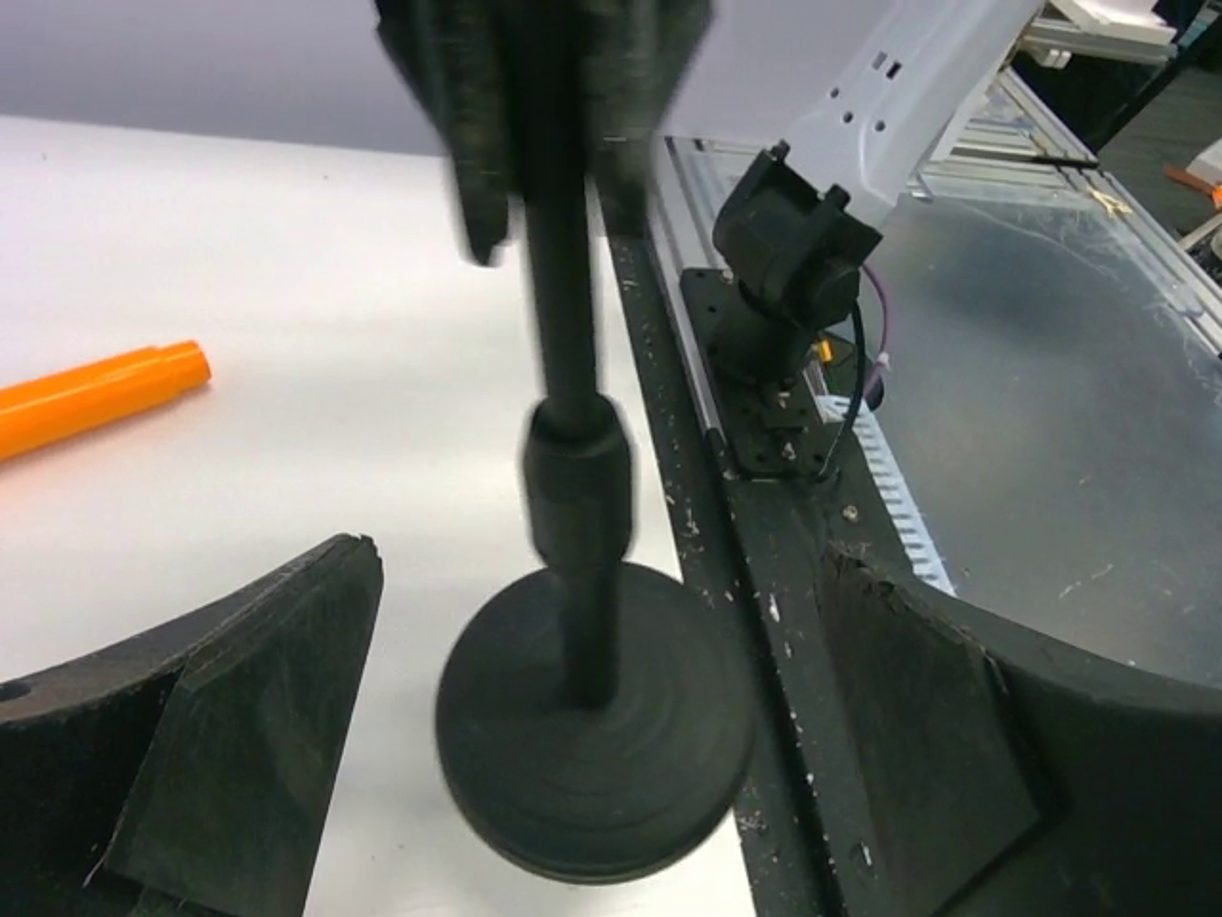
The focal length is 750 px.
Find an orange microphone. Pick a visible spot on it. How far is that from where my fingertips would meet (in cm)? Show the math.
Where the fingertips would meet: pixel (595, 554), depth ≈ 14.9 cm
Orange microphone: pixel (96, 392), depth ≈ 38.8 cm
Forward = object depth − fingertip depth = 38.8 − 14.9 = 23.9 cm
Right of the fingertips ≈ -26.7 cm
Down from the fingertips ≈ -5.5 cm
Straight-line distance = √(forward² + right² + down²) = √(23.9² + (-26.7)² + (-5.5)²) = 36.3 cm
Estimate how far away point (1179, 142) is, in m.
3.125
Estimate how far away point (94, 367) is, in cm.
39.4
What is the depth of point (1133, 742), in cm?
6.1
